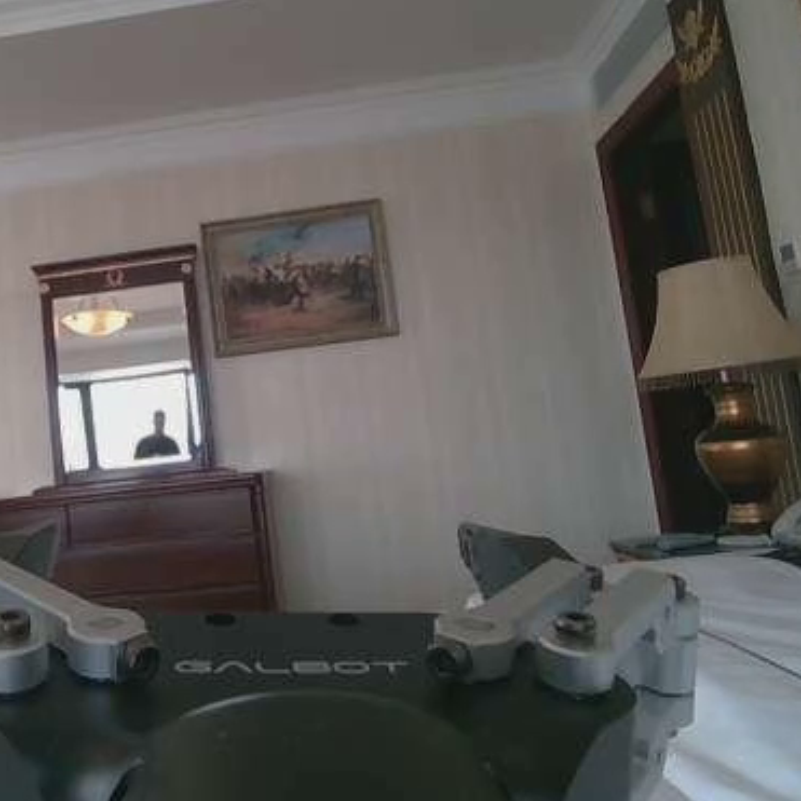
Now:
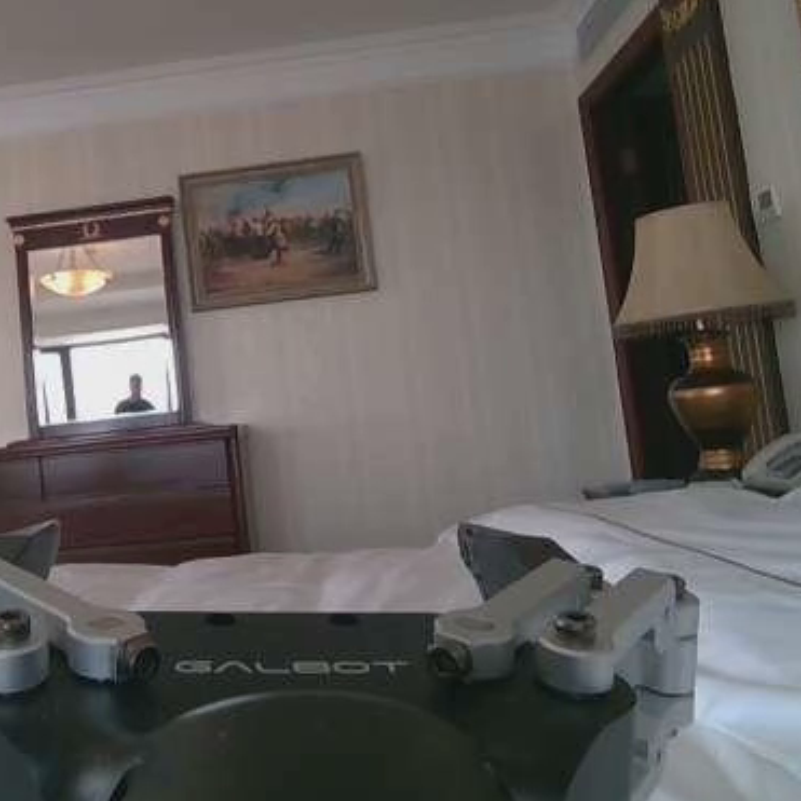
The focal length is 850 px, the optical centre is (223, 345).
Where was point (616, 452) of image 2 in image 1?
[643, 504]
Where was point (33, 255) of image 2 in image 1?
[57, 302]
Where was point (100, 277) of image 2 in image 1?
[121, 317]
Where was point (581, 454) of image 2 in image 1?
[607, 505]
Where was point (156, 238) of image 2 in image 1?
[179, 285]
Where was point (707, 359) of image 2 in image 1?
[733, 412]
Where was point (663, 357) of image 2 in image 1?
[689, 408]
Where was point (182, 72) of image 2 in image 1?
[203, 122]
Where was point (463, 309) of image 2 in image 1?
[485, 354]
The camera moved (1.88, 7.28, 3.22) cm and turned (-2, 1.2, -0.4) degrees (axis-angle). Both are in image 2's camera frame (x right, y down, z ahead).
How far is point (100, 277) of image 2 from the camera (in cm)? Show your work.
Same point in image 1: (121, 317)
Lens distortion: small
Without the rotation = (121, 317) rotated by (2, -1.2, 0.4) degrees = (103, 286)
Disparity in y = 286 - 277 = 9 px, too small to triangulate
Depth ≈ 361.6 cm
